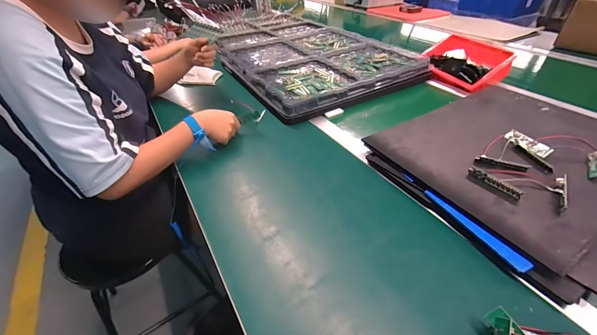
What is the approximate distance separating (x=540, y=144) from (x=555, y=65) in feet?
3.161

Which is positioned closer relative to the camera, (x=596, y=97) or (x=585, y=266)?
(x=585, y=266)

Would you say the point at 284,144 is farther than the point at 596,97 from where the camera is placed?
No

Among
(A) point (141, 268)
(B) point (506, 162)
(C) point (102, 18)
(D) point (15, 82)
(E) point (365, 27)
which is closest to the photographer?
(D) point (15, 82)

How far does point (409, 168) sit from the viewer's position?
0.509m

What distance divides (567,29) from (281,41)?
1.155 meters

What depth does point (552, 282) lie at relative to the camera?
1.137ft

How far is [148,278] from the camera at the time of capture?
1.140 meters

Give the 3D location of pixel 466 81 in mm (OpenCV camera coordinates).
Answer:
(508, -259, 817)

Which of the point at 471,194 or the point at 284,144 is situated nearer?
the point at 471,194

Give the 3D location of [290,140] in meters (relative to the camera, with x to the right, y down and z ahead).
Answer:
(-0.020, -0.067, 0.665)

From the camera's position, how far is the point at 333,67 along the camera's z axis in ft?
2.994

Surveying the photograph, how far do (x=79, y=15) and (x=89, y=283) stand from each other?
2.145ft

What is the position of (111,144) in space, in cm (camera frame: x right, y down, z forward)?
(-34.3, -4.3, 49.6)

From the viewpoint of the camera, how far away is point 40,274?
44.79 inches

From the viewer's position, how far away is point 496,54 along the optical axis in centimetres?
84.9

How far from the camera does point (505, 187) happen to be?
44.3 cm

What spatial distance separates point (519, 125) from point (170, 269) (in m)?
1.309

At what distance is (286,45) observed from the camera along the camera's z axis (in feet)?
3.687

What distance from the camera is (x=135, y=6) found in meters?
2.057

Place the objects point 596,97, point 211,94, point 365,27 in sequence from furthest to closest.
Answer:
point 365,27 > point 596,97 > point 211,94

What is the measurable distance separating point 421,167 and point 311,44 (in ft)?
2.771

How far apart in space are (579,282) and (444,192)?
19.0 centimetres
